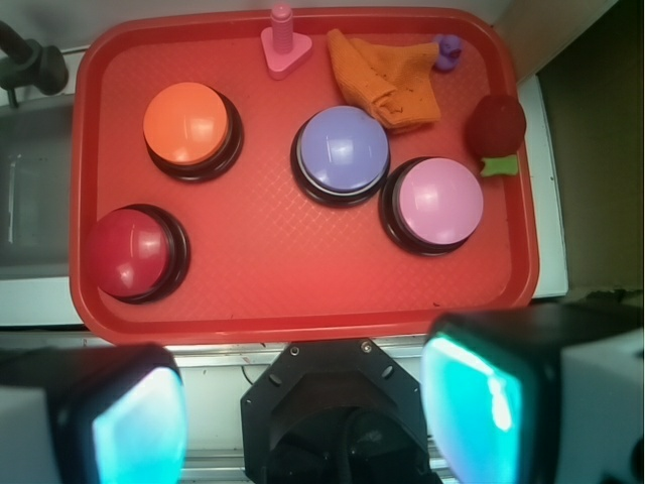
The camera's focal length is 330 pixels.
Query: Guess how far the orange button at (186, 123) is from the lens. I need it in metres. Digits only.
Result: 0.273
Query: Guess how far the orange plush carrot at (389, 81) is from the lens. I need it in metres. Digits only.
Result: 0.277
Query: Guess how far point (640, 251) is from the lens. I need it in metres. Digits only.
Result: 0.225
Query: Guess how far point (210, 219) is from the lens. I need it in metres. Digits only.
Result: 0.298
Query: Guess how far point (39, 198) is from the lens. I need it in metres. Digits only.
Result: 0.301
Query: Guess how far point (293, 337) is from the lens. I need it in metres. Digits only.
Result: 0.281
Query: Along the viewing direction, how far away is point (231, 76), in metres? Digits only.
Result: 0.309
